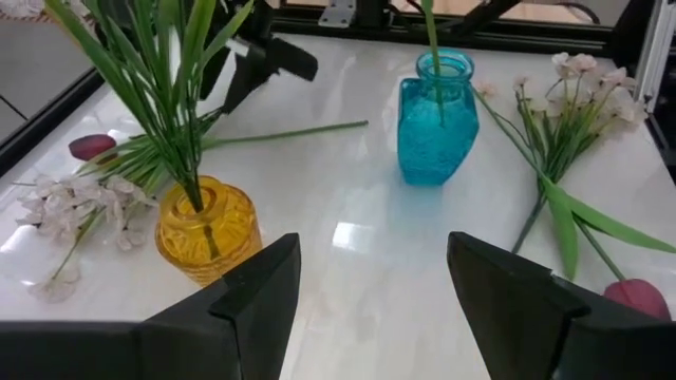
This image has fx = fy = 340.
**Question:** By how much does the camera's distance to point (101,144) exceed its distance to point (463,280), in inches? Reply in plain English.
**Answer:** The depth of point (101,144) exceeds that of point (463,280) by 11.2 inches.

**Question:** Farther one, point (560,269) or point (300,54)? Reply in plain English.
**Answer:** As for point (560,269) and point (300,54), the farther away is point (300,54).

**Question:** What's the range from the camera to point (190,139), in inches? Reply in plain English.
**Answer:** The depth of point (190,139) is 8.4 inches.

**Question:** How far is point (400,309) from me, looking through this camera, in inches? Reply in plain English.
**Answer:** In camera coordinates, point (400,309) has a depth of 11.1 inches.

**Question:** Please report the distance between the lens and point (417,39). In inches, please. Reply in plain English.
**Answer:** Along the camera's viewing axis, point (417,39) is 21.0 inches out.

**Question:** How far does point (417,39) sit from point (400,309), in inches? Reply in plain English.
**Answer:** The estimated distance from point (417,39) to point (400,309) is 16.8 inches.

